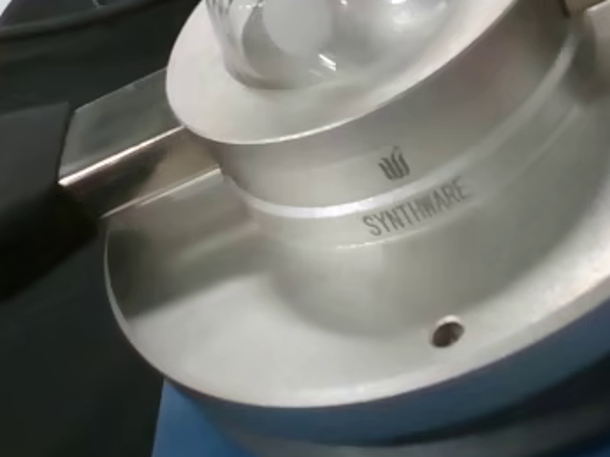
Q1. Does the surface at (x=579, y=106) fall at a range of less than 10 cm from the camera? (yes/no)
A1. No

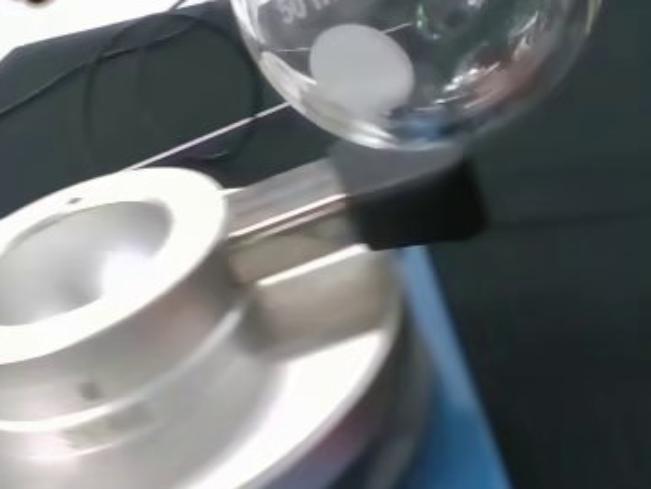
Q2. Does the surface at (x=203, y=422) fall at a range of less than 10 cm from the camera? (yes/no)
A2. No

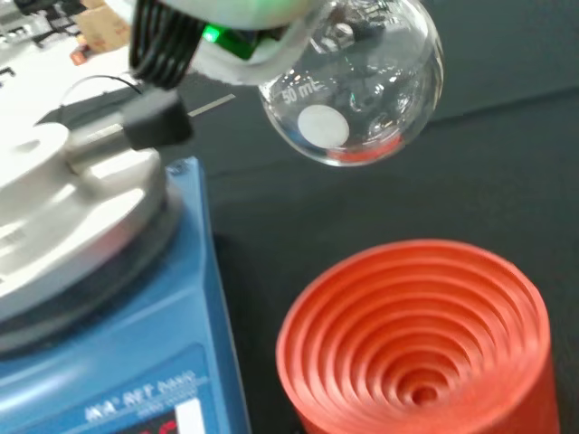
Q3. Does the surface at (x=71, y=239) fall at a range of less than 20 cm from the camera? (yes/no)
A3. No

